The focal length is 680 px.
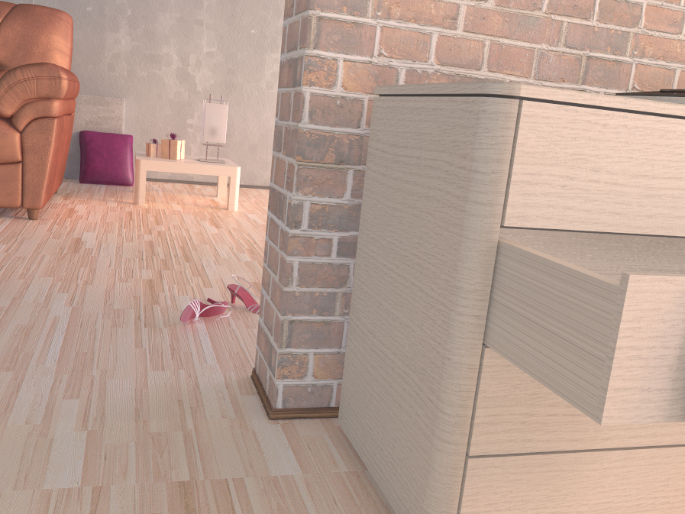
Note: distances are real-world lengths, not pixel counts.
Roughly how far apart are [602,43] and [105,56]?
3.79m

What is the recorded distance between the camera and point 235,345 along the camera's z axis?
5.29 ft

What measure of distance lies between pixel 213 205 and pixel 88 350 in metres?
2.36

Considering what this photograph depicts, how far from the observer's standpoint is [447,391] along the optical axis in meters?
0.83

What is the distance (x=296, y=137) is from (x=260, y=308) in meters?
0.40

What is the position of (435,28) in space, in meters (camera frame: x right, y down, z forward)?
(0.16, -0.40, 1.18)

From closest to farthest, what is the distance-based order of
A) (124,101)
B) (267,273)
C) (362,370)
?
1. (362,370)
2. (267,273)
3. (124,101)

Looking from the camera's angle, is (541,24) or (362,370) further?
(541,24)

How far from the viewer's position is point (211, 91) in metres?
4.60

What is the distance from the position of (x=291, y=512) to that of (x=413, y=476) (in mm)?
191

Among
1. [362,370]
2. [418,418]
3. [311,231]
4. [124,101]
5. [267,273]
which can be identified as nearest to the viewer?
[418,418]

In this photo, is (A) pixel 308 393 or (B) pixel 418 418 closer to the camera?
(B) pixel 418 418

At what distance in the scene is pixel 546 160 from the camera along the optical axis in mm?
777

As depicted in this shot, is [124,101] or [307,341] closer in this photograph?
[307,341]

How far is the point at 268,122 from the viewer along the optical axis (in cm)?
476

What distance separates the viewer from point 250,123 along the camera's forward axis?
186 inches

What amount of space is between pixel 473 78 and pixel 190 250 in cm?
163

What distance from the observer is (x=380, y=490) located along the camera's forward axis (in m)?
1.05

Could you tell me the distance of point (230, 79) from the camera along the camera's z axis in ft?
15.1

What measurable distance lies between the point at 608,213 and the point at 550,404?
0.81 feet

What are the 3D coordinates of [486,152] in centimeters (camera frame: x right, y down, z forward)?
(16, -12, 77)

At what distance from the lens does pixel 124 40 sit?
4.36 metres

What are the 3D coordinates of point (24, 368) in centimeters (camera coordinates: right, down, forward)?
(-64, 22, 135)
